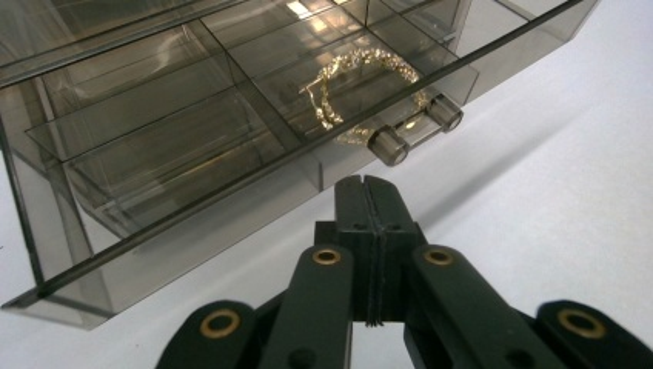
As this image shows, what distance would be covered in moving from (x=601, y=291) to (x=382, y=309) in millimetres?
150

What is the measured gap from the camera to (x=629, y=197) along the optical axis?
0.191 meters

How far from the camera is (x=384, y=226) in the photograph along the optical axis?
3.13 inches

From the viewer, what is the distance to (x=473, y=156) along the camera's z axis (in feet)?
0.690

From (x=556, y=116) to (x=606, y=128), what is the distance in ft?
0.099

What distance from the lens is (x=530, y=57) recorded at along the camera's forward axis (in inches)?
5.92

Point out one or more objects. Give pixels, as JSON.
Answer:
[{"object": "gold bracelet", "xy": [362, 76]}, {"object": "small cylindrical handle", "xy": [408, 131]}]

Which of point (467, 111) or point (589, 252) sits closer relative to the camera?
point (589, 252)

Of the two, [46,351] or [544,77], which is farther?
[544,77]

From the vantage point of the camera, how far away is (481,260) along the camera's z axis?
173 mm

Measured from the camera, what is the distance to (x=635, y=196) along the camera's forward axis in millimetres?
191

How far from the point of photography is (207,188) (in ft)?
0.620

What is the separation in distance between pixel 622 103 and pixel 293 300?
28.6cm

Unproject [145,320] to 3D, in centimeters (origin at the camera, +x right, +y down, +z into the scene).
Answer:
(-8.7, 6.7, 16.1)

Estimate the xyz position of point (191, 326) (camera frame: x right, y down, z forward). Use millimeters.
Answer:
(-22, 24, 55)

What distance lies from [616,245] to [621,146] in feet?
0.245

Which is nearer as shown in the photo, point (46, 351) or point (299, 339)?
point (299, 339)

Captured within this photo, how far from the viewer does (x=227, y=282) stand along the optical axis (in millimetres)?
171
